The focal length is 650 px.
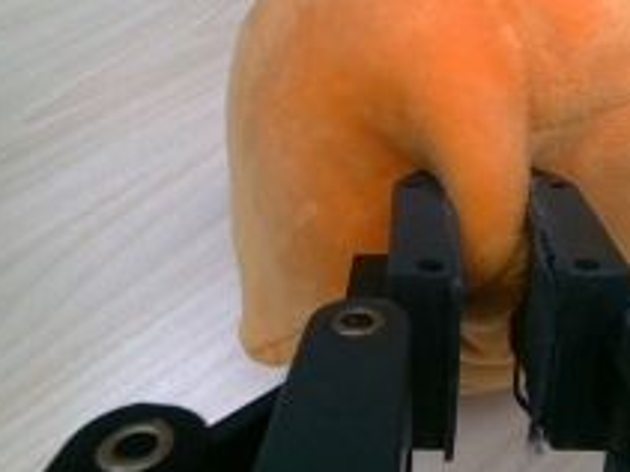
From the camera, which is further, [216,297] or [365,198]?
[216,297]

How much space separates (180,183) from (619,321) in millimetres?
184

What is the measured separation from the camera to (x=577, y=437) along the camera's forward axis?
0.246 feet

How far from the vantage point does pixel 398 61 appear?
8.2 centimetres

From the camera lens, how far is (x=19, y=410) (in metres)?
0.201

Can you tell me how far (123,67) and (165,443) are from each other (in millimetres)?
234

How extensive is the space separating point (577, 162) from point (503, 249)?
18 millimetres

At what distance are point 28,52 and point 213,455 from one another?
0.265 metres

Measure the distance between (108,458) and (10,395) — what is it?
160 mm

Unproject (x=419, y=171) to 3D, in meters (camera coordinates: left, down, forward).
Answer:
(-0.015, -0.009, 0.090)

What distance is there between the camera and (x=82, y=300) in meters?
0.216

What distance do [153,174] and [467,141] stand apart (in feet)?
0.574

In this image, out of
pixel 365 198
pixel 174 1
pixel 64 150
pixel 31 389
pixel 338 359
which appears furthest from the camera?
pixel 174 1

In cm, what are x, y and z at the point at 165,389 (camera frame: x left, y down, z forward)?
(4.1, 4.3, 19.6)

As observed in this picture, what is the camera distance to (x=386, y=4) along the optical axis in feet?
0.275

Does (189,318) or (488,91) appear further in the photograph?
(189,318)

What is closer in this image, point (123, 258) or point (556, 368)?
point (556, 368)

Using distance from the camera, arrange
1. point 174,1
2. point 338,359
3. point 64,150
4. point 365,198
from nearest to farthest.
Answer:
1. point 338,359
2. point 365,198
3. point 64,150
4. point 174,1

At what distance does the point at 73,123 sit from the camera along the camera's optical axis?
258 millimetres

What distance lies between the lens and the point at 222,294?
0.209m

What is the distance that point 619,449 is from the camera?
0.071 metres

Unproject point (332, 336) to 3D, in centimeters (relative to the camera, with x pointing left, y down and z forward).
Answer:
(-0.2, 1.1, 7.0)

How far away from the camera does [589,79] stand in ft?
0.302
